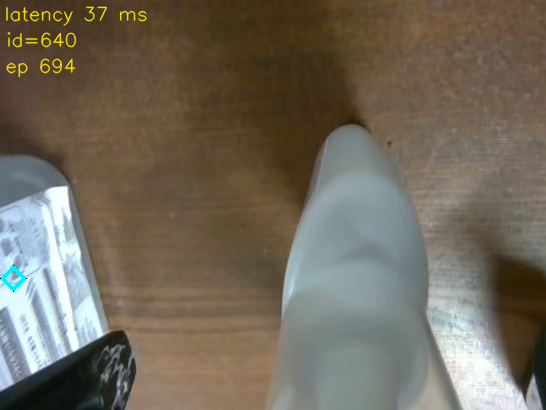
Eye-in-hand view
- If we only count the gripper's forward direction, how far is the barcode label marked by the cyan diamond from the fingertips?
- 4.4 cm
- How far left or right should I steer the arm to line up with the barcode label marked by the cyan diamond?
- left by 11.2 cm
